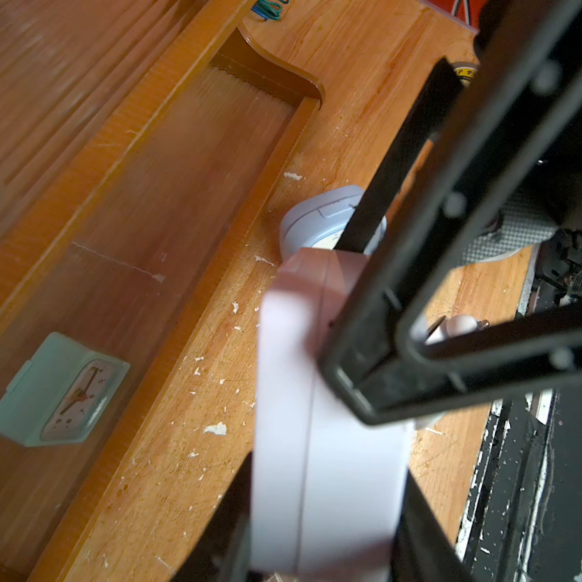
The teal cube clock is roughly 6cm across.
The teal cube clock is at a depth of 20cm.
